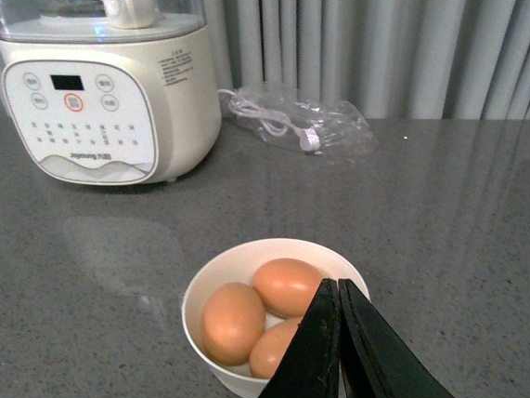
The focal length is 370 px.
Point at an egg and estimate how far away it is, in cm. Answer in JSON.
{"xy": [234, 315], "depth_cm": 22.7}
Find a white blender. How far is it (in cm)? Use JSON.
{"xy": [109, 86], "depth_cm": 34.9}
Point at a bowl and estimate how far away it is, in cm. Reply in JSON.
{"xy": [236, 264], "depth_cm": 27.0}
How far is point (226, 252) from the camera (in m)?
0.267
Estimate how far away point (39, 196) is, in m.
0.432
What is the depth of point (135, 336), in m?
0.265
